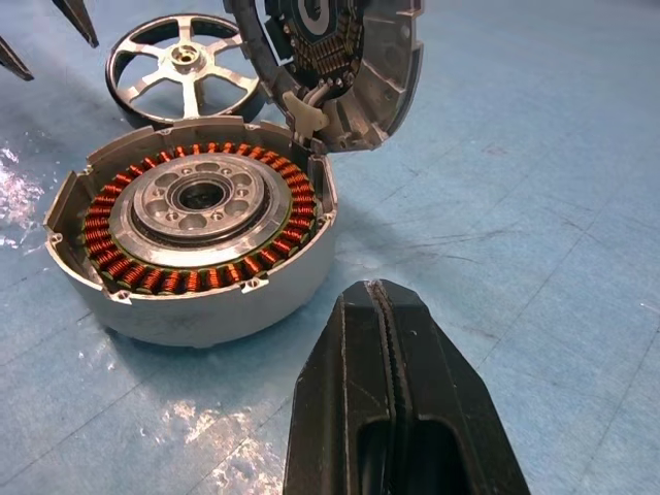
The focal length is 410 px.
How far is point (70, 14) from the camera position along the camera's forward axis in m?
0.182

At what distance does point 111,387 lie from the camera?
12.4 cm

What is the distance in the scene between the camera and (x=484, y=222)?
0.572 ft

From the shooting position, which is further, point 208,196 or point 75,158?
point 75,158

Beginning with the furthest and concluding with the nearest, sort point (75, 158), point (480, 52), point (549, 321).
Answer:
point (480, 52), point (75, 158), point (549, 321)

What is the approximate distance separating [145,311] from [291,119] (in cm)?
8.8

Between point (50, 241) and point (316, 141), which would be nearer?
point (50, 241)

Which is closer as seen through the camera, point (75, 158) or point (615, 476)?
point (615, 476)

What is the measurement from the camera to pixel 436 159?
0.672 feet

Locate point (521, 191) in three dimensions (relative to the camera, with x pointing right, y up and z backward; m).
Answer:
(0.091, 0.027, -0.189)

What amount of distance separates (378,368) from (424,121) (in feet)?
0.631

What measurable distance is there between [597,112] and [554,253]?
13.1 centimetres

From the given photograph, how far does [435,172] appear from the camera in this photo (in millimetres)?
197

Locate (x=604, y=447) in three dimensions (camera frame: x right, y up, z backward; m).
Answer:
(0.079, -0.056, -0.114)

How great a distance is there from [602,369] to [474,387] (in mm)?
92

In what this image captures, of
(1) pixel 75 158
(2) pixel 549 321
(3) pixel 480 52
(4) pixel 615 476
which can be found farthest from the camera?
(3) pixel 480 52

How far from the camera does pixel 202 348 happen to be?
123 millimetres

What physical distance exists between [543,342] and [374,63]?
105 mm

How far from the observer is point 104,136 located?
0.712 ft

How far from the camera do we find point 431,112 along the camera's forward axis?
0.773 feet

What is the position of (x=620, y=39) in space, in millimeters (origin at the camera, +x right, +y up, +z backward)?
(229, 163, -311)

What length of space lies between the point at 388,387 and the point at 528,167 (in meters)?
0.175

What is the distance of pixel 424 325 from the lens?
76 mm
